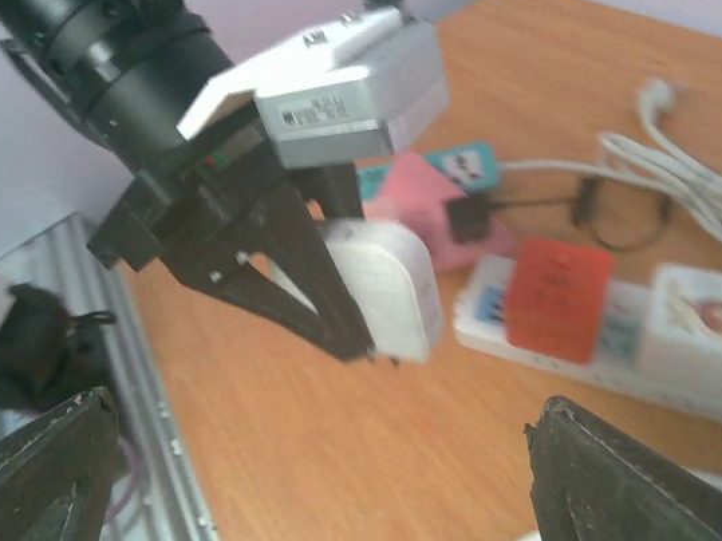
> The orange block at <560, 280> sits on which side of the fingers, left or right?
right
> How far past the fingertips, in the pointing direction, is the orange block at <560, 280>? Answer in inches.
9.1
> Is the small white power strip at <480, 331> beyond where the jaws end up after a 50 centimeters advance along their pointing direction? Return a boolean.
False
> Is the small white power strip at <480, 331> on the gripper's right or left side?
right
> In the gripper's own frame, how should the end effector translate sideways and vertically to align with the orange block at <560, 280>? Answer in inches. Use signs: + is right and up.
6.2, -4.2
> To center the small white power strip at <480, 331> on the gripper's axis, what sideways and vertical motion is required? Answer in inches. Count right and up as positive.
4.8, -6.7
